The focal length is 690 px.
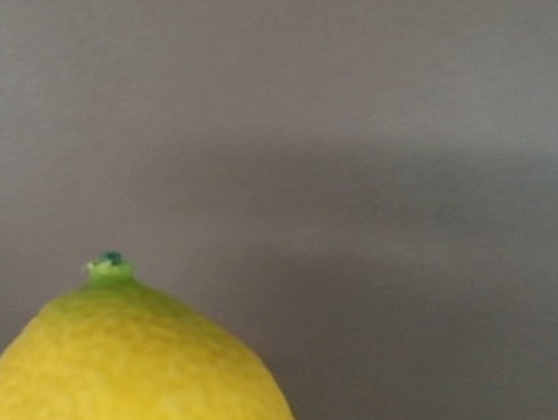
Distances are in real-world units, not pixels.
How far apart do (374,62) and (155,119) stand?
0.276 feet

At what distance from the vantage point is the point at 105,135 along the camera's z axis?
0.250 meters

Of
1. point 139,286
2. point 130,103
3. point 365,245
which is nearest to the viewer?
point 139,286

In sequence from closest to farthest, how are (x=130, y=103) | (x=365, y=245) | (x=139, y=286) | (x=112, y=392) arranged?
(x=112, y=392) → (x=139, y=286) → (x=130, y=103) → (x=365, y=245)

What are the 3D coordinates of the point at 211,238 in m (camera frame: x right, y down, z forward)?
(-0.026, 0.011, 0.261)

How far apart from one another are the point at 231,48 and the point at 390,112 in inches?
2.53

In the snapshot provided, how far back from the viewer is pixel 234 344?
0.123m

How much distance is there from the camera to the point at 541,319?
0.287 meters

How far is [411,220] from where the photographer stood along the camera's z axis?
273 mm

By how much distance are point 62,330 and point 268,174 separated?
157 millimetres

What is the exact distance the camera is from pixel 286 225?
0.265 metres

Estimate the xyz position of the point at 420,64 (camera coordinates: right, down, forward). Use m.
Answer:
(0.052, -0.054, 0.267)

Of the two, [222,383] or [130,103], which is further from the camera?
[130,103]

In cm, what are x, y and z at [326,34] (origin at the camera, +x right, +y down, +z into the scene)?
(1.7, -6.4, 26.0)

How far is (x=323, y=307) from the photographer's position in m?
0.271

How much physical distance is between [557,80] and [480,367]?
115 millimetres

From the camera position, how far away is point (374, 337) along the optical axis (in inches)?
10.87

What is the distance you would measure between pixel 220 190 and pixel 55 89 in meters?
0.071

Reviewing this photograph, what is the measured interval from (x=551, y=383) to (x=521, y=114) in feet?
0.359

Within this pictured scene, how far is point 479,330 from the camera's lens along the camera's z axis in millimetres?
283

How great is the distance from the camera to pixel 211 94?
0.837ft

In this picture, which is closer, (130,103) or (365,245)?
(130,103)
